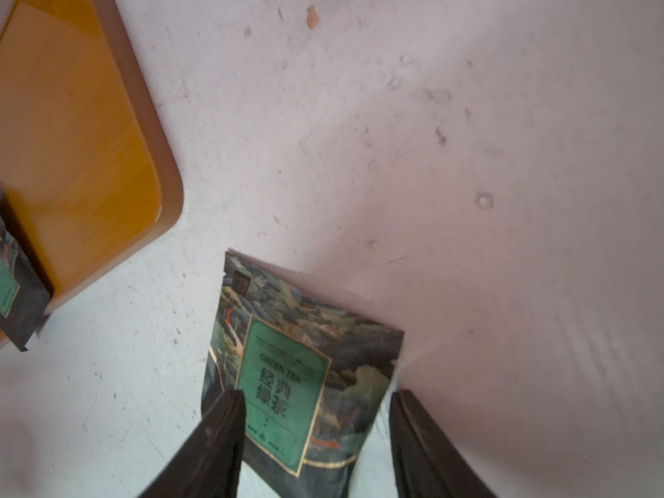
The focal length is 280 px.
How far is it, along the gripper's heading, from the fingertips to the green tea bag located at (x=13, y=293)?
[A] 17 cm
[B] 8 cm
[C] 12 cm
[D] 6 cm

[B]

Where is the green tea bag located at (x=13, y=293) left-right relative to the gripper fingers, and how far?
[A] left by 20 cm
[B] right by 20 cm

[A]

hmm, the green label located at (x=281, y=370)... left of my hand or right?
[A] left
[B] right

[A]

